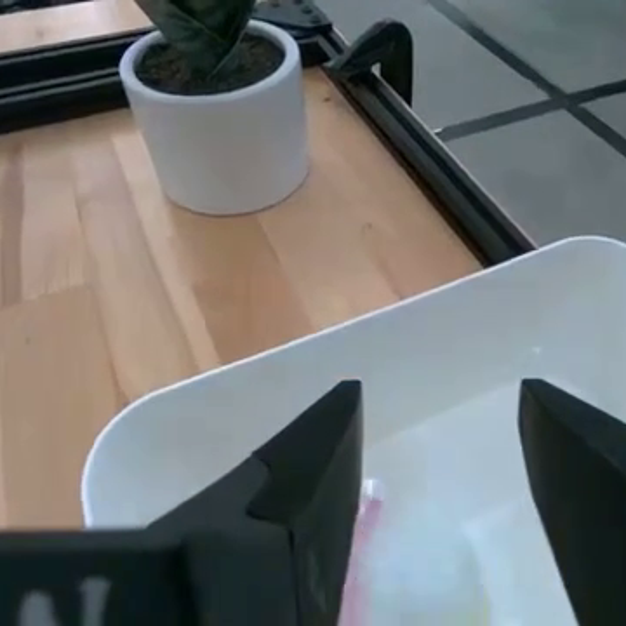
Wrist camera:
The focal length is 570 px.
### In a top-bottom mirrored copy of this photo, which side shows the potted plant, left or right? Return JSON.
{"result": "left"}

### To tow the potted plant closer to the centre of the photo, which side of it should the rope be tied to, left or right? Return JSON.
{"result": "right"}

